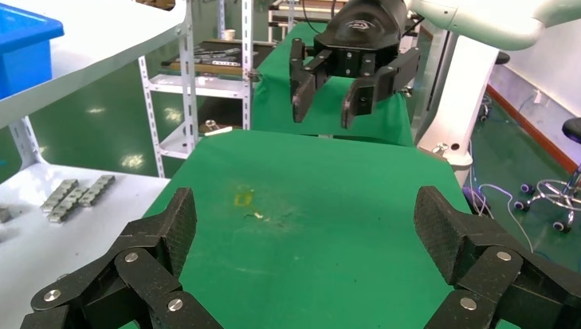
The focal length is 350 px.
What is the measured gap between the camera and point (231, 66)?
1438 mm

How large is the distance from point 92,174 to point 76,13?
368mm

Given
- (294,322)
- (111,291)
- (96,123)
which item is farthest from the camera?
(96,123)

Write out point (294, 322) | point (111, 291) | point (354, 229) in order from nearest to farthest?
1. point (111, 291)
2. point (294, 322)
3. point (354, 229)

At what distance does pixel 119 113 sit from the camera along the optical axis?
2578 mm

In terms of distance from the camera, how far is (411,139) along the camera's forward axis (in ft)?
4.11

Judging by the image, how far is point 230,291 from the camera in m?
0.46

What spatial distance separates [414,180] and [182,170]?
18.84 inches

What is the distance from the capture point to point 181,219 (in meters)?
0.14

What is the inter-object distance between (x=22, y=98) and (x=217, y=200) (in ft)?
1.13

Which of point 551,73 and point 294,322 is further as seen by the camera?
point 551,73

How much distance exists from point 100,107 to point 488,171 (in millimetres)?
2839

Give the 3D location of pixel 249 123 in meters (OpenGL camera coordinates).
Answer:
(-0.171, 0.169, -1.424)

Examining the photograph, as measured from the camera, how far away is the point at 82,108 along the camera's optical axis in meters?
2.60

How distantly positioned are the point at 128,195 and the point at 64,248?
0.590ft

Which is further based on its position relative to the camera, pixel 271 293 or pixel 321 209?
pixel 321 209

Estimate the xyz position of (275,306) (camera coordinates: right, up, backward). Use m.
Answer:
(-0.020, -0.187, -0.449)

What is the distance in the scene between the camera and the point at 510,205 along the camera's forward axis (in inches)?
79.82

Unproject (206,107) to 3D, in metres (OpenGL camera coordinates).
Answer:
(-0.639, 0.425, -2.610)

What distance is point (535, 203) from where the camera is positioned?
207.0cm

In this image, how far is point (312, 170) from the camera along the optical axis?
2.397ft

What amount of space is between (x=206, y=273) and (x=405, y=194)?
0.41 m

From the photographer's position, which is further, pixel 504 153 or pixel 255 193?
pixel 504 153
